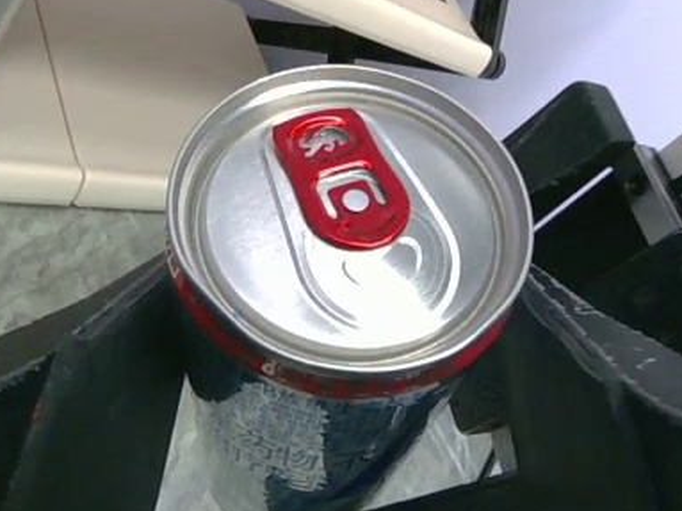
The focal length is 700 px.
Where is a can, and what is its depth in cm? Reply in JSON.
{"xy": [351, 218], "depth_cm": 10.4}
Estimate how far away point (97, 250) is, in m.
0.460
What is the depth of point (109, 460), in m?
0.100
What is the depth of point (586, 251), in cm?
19.2
